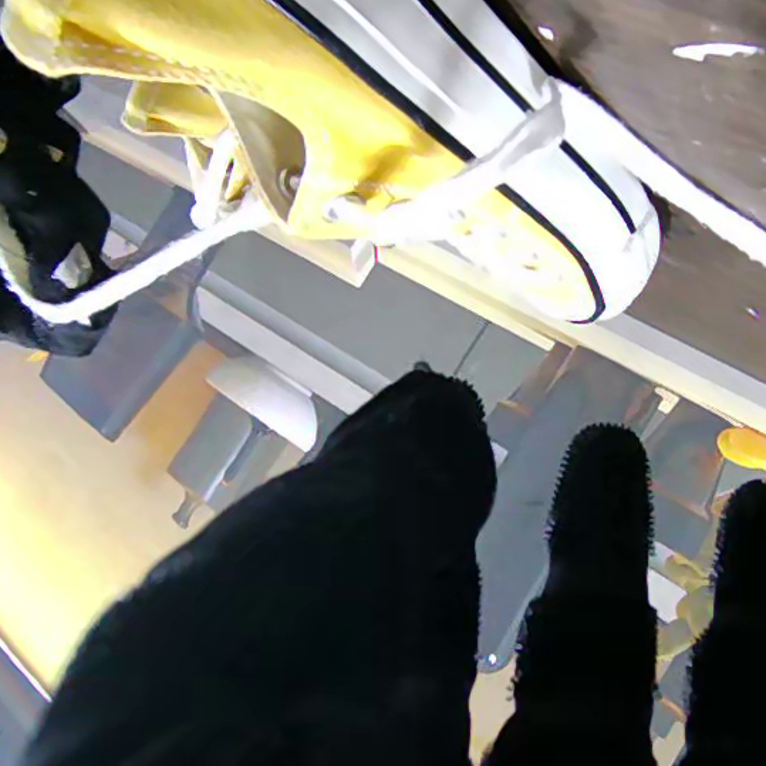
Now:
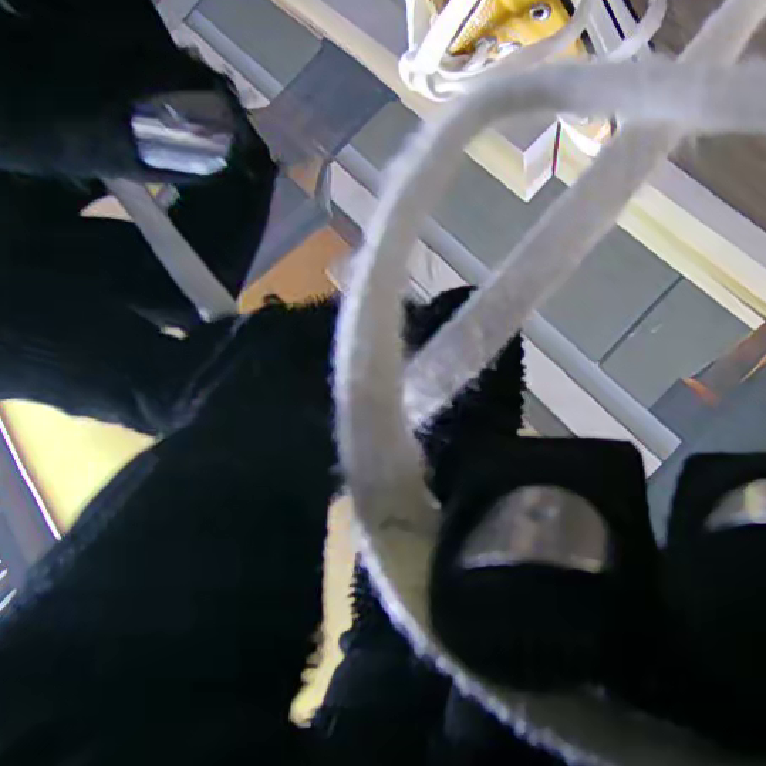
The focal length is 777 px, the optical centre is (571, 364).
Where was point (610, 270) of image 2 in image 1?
[433, 328]
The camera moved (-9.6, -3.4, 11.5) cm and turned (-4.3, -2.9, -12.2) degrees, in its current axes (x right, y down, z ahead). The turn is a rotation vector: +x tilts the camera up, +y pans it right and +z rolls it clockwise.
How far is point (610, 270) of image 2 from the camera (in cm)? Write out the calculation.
In image 1: (433, 328)
Lens distortion: small
With the camera's turn undone = (433, 328) rotated by (4.3, 2.9, 12.2) degrees = (489, 246)
Shift in x = 489 − 610 = -121 px
Pixels from centre = 489 − 571 = -82 px
Depth = (focal length × move right − pixels from centre × move ahead) ÷ shift = (777 × (-9.6) − (-82) × 11.5) ÷ (-121) = (-7459.2 − (-943)) ÷ (-121) = -6516.2 ÷ (-121) = 53.9 cm
